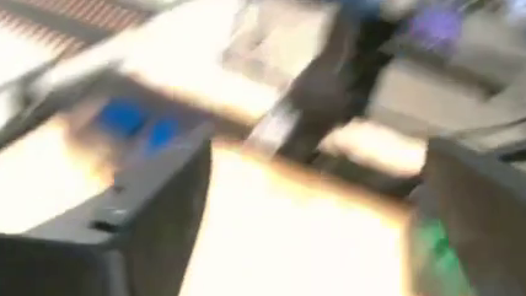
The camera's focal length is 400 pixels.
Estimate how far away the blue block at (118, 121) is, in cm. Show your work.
Actual span ≈ 5.7 cm
Opposite edges: (108, 132), (135, 105)
Span in the image = √((135 − 108)² + (132 − 105)²) = 38 px
Distance = focal length × actual span / span in the image = 400 × 5.7 / 38 = 60.0 cm
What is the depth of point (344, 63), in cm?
55.4
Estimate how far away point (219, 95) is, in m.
0.750
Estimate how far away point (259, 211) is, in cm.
53.4
